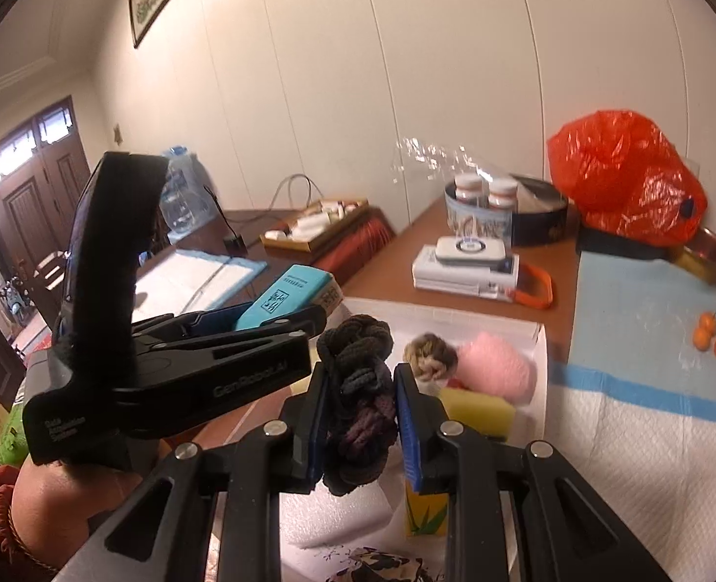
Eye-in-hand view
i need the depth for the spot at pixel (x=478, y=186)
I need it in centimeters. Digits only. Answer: 50.3
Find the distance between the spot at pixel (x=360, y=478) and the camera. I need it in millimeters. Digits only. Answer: 95
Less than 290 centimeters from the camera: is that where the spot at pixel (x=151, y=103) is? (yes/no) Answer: yes
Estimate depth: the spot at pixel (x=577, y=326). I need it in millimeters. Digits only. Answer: 307
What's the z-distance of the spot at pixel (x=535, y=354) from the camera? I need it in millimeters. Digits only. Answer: 278
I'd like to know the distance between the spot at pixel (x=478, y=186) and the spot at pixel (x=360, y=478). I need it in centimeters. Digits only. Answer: 53.3
